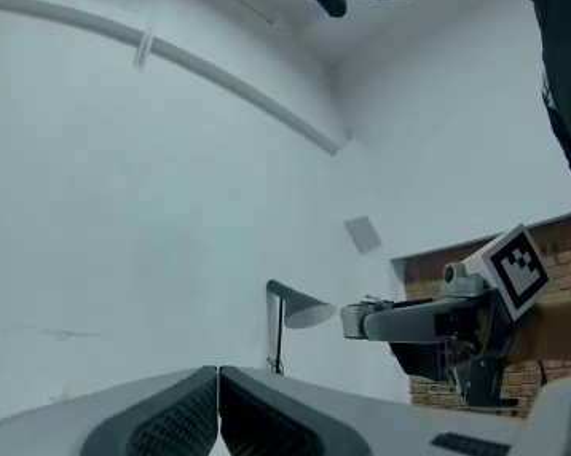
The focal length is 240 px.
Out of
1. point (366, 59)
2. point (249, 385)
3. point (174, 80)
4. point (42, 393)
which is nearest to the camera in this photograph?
point (249, 385)

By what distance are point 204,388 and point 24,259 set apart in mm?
603

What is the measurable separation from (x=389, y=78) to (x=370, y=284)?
58.16 inches

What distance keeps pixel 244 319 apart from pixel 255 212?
1.332 ft

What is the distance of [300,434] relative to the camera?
5.9 centimetres

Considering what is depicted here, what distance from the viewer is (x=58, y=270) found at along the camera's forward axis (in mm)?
389

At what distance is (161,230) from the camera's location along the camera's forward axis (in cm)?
62.7

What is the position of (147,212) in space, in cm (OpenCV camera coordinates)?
(-38.6, -5.0, 60.8)

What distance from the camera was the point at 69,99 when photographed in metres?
0.51

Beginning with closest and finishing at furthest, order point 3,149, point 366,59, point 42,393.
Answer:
point 42,393
point 3,149
point 366,59

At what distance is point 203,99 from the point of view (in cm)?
92.8

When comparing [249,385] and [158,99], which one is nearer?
[249,385]

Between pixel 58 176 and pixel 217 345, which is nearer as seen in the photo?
pixel 58 176

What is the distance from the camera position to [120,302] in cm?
48.1

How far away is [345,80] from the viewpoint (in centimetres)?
198.0

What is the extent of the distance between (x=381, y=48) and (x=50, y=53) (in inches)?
88.16

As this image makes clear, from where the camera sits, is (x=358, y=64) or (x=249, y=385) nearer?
(x=249, y=385)

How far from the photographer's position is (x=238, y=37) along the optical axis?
1.23m

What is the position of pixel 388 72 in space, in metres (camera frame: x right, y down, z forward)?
(0.826, -1.160, 1.708)

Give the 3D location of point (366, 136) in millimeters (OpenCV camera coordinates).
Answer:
(579, -638, 1702)

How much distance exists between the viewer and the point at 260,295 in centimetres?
82.8

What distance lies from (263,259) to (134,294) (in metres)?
0.48

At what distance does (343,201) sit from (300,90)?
0.77 metres
